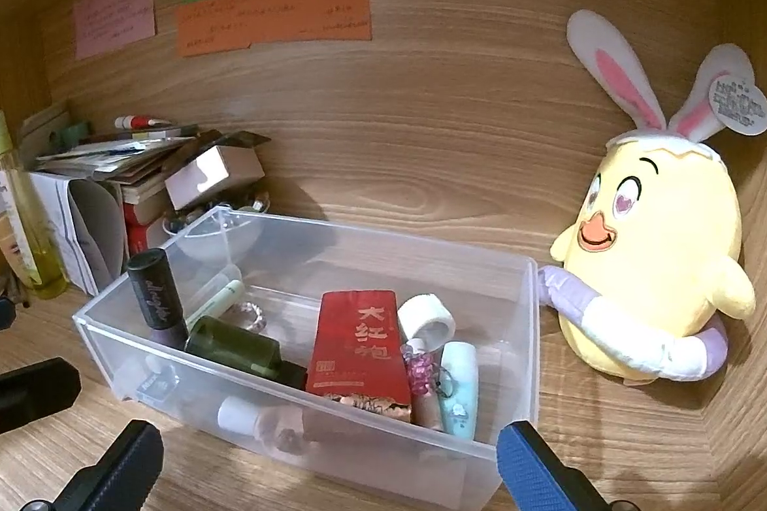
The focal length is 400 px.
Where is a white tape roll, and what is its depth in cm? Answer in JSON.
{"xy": [426, 320], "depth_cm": 25.9}
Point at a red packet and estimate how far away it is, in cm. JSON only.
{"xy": [358, 368], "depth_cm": 22.5}
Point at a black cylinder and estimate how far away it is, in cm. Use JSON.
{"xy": [151, 279], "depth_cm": 21.3}
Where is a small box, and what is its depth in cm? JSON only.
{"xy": [223, 167], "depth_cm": 33.7}
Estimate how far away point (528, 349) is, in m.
0.18
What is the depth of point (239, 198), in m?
0.39
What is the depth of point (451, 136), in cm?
32.1
